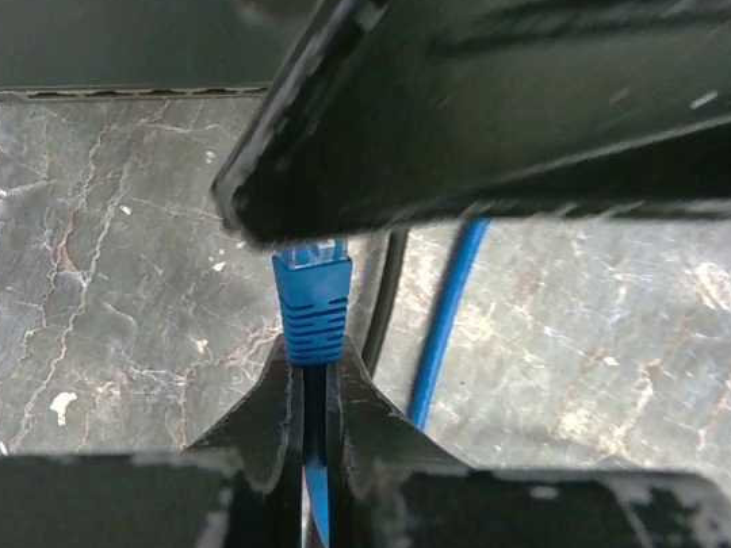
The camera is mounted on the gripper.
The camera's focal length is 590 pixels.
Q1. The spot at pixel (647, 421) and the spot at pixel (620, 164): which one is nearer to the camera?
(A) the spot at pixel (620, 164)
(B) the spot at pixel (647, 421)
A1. A

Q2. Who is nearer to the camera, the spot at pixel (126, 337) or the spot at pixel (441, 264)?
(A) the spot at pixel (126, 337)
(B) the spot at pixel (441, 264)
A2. A

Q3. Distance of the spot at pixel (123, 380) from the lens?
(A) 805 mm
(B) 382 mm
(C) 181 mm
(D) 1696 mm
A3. C

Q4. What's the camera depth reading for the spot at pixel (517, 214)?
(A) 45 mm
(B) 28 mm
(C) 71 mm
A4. C

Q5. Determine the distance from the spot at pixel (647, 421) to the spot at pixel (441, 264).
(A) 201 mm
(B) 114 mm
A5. B

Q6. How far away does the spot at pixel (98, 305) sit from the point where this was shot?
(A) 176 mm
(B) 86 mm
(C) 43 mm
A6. A

